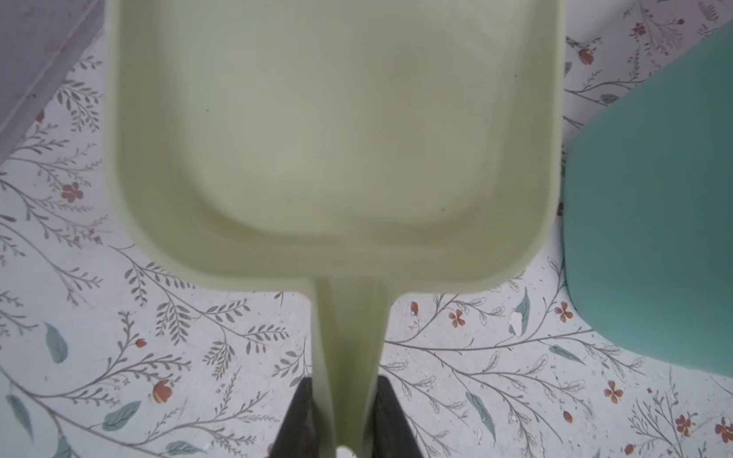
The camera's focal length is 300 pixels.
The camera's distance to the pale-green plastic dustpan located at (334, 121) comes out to 10.9 cm.
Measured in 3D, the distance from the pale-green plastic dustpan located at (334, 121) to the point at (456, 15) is 5.7 cm.
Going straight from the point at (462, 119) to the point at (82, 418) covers 26.7 cm.
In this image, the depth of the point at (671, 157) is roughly 17.9 cm.
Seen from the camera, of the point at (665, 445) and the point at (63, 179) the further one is the point at (665, 445).
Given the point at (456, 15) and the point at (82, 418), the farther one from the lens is the point at (82, 418).
